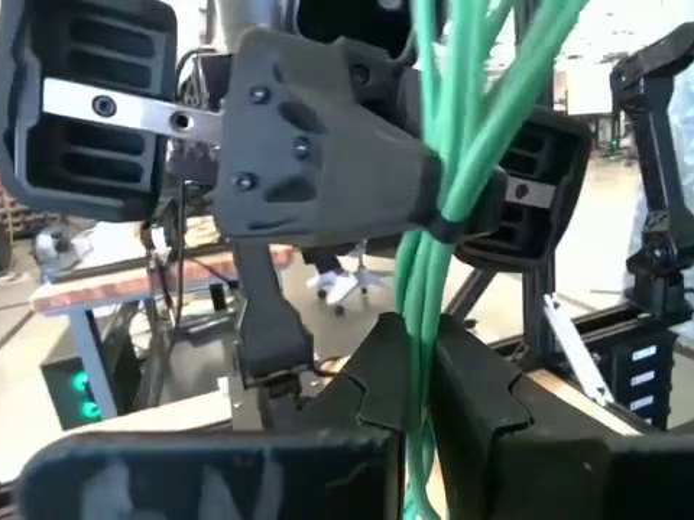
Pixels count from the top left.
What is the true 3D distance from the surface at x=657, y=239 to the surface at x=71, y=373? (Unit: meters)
1.89 meters.
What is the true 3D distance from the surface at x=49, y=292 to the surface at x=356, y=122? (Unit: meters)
1.72 meters.
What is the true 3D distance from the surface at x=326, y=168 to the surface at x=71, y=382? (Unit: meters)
2.00 meters.
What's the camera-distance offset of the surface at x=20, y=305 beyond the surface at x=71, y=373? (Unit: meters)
2.54 meters.
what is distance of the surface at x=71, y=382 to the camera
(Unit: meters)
1.77 meters.
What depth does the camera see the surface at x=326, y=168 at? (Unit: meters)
0.11 meters.
